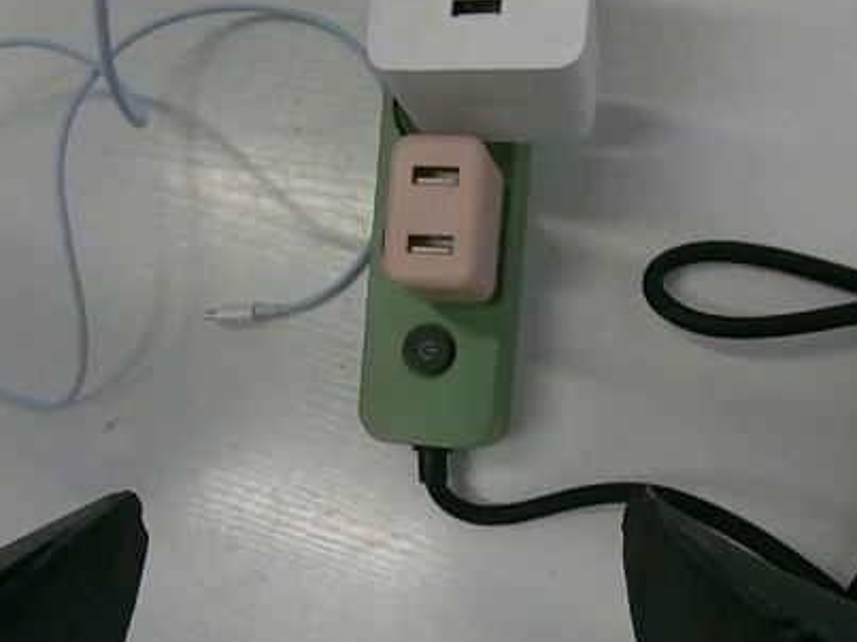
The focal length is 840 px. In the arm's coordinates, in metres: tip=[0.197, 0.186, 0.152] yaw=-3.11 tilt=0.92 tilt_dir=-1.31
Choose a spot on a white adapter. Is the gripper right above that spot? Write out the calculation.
White adapter: at (483, 32)
Spot straight below the gripper: (519, 468)
Gap right in the picture ≈ 0.007 m (measured in the arm's xy plane; from this camera angle, the point appears left of the landing spot)
Gap up in the picture ≈ 0.110 m
Picture right, in the arm's axes = (cos(yaw), sin(yaw)) = (cos(-3.11), sin(-3.11)) = (-1.000, -0.032)
Picture up, in the arm's axes = (-sin(yaw), cos(yaw)) = (0.032, -1.000)
Move = gap right * picture right + gap up * picture up = 0.007 * (-1.000, -0.032) + 0.110 * (0.032, -1.000) = (-0.003, -0.110) m
Goal = tip + move = (0.197, 0.186) + (-0.003, -0.110) = (0.194, 0.076) m
Distance to move = sqrt((-0.003)^2 + (-0.110)^2) = 0.110 m
Lined up (within 0.02 m)? 0.110 >= 0.02, so no
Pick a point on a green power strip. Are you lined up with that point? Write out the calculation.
Green power strip: at (456, 411)
Spot straight below the gripper: (519, 468)
Gap right in the picture ≈ -0.015 m
Gap up in the picture ≈ 0.019 m
Picture right, in the arm's axes = (cos(yaw), sin(yaw)) = (cos(-3.11), sin(-3.11)) = (-1.000, -0.032)
Picture up, in the arm's axes = (-sin(yaw), cos(yaw)) = (0.032, -1.000)
Move = gap right * picture right + gap up * picture up = -0.015 * (-1.000, -0.032) + 0.019 * (0.032, -1.000) = (0.016, -0.019) m
Goal = tip + move = (0.197, 0.186) + (0.016, -0.019) = (0.213, 0.167) m
Distance to move = sqrt(0.016^2 + (-0.019)^2) = 0.025 m
Lined up (within 0.02 m)? 0.025 >= 0.02, so no
